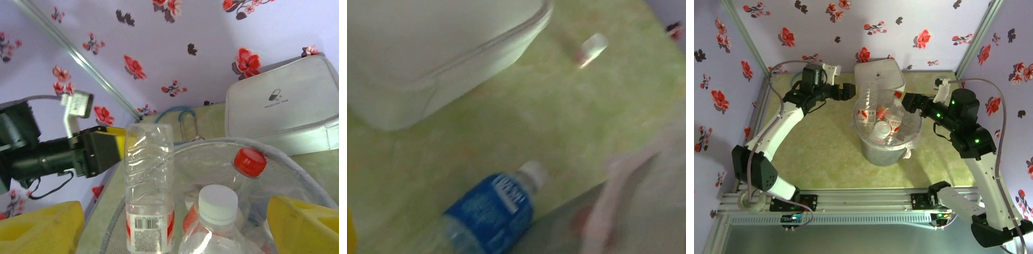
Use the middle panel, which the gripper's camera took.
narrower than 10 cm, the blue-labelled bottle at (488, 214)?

yes

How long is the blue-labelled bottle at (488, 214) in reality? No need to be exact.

12 cm

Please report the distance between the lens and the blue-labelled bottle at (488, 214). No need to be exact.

32 cm

